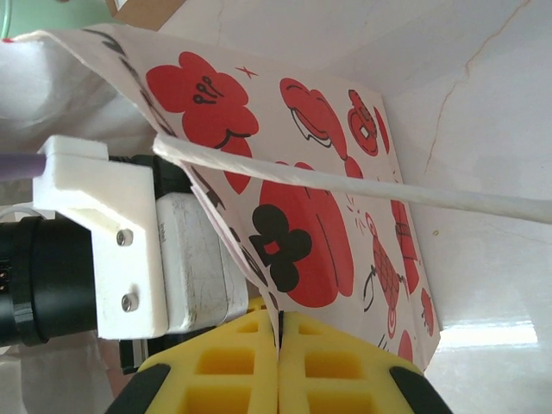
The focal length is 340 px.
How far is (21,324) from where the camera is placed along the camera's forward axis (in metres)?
0.136

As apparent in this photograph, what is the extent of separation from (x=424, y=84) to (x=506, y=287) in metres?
0.169

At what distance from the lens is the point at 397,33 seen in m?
0.278

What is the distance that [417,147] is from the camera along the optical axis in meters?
0.278

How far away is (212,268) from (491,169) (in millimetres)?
239

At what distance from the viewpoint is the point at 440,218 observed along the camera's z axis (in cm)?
27.3

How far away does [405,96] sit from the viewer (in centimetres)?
27.9

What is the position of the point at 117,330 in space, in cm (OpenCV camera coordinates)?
(-5.0, 4.0, 10.8)

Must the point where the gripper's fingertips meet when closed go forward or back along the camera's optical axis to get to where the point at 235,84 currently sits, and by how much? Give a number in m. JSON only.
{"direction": "forward", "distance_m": 0.028}

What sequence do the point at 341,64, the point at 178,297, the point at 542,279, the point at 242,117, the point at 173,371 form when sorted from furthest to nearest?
1. the point at 341,64
2. the point at 542,279
3. the point at 242,117
4. the point at 178,297
5. the point at 173,371

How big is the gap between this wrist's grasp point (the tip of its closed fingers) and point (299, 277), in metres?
0.021

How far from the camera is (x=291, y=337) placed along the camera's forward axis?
0.245ft

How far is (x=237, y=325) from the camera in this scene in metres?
0.080

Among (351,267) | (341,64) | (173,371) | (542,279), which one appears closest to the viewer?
(173,371)

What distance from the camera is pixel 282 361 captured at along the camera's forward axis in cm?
6.6

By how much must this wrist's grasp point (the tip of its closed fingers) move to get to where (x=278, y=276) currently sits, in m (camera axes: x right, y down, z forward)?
(0.000, -0.013, 0.009)

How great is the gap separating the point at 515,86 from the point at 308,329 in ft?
0.840

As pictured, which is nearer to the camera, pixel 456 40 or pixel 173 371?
pixel 173 371

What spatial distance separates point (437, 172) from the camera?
27.2 cm

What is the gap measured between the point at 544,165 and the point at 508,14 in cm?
11.0

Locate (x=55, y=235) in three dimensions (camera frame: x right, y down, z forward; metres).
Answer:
(-0.095, 0.012, 0.145)

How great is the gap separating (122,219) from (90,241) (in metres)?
0.064

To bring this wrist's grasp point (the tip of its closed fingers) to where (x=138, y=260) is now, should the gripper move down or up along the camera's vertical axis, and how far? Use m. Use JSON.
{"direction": "up", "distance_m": 0.018}

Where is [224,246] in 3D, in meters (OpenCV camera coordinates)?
(-0.016, 0.012, 0.108)

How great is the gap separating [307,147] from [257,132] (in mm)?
30

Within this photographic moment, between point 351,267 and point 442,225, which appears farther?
point 442,225

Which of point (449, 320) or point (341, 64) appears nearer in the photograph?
point (449, 320)
